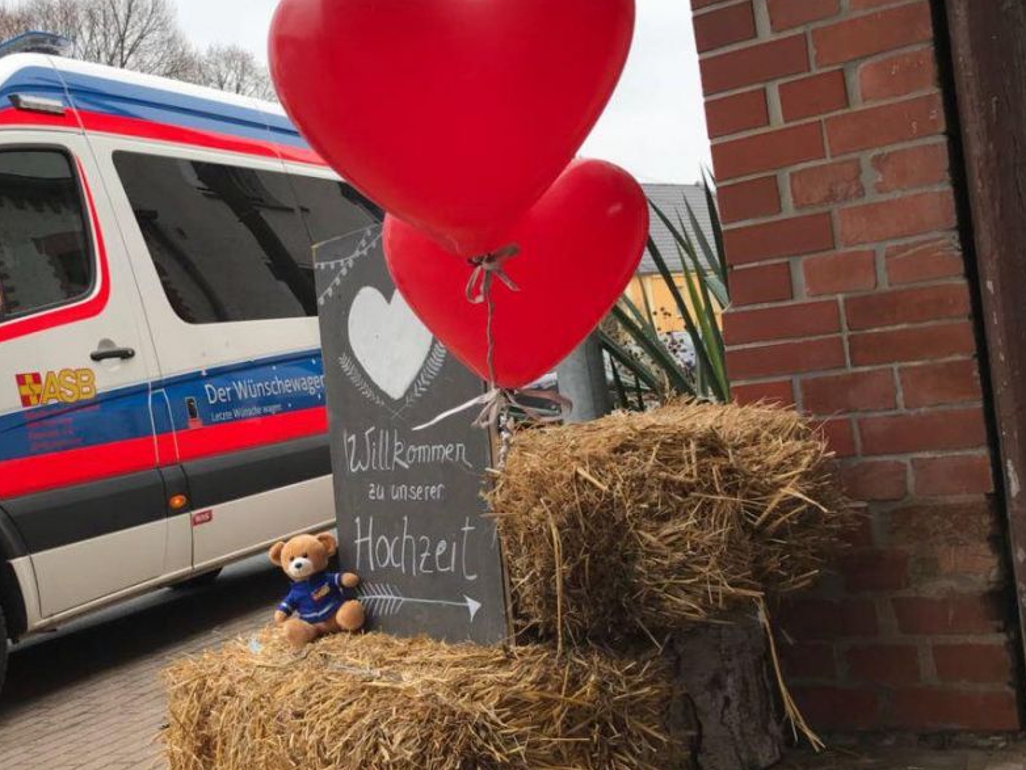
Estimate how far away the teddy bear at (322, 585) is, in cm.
310.4
